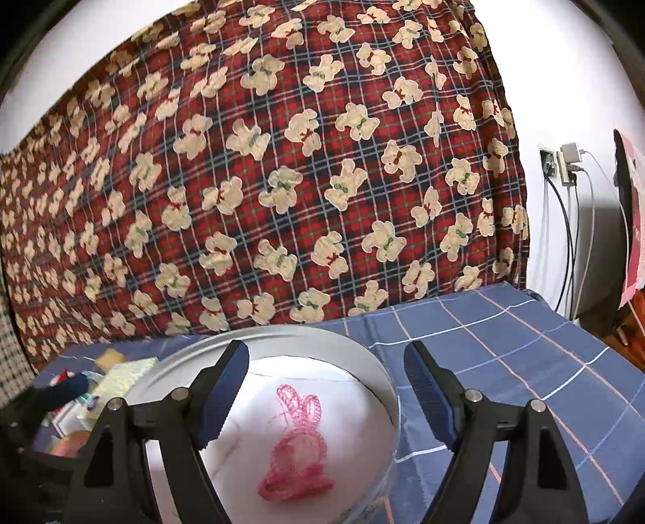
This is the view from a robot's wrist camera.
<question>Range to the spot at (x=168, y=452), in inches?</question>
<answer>1.7in.</answer>
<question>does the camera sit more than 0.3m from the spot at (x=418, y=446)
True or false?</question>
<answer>False.</answer>
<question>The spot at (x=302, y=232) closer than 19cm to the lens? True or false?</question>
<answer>False.</answer>
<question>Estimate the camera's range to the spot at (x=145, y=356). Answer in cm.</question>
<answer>37.7cm.</answer>
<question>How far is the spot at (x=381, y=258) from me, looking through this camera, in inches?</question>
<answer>16.7in.</answer>
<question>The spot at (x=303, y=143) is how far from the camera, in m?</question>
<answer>0.354m.</answer>
